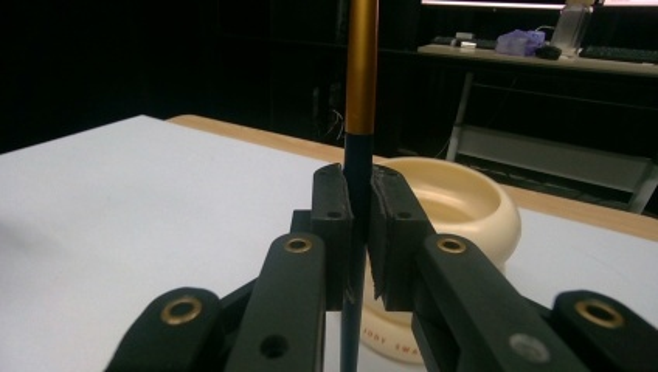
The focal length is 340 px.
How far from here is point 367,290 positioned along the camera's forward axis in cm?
19.3

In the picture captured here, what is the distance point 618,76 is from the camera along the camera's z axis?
2.767ft

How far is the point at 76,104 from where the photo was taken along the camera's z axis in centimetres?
112.1

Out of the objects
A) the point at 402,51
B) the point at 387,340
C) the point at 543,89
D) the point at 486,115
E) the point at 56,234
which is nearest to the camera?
the point at 387,340

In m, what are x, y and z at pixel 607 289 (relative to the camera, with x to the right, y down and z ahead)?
(0.219, 0.081, 0.263)

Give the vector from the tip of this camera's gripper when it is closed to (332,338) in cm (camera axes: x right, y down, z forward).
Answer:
(-0.6, 9.2, 10.4)

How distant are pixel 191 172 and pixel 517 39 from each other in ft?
3.591

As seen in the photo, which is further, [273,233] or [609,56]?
[609,56]

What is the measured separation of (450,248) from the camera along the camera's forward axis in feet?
0.233

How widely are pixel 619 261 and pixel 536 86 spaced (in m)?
1.349

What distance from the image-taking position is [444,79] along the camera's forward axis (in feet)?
5.345

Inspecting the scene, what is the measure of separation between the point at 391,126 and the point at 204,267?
5.297 feet

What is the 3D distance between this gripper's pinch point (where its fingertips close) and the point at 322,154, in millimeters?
428

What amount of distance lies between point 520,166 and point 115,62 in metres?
1.715

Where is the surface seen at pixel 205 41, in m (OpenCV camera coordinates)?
(-0.521, -0.614, 1.422)

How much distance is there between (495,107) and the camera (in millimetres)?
1498

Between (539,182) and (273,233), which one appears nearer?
(273,233)

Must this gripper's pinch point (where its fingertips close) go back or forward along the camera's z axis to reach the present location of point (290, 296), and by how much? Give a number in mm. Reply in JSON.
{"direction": "back", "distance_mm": 57}

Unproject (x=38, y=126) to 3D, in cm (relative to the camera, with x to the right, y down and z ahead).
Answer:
(-89.9, -18.4, 103.6)

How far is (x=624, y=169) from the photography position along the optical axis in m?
1.336

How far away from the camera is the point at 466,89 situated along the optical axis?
1471 mm

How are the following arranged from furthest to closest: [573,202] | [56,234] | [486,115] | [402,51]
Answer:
[486,115] → [402,51] → [573,202] → [56,234]

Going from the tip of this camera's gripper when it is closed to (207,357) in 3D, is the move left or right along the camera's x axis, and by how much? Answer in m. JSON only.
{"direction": "left", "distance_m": 0.027}

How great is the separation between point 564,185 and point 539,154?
0.267 meters

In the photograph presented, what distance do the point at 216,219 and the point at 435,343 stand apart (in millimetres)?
302

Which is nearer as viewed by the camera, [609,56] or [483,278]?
[483,278]

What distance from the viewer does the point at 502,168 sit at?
1.625m
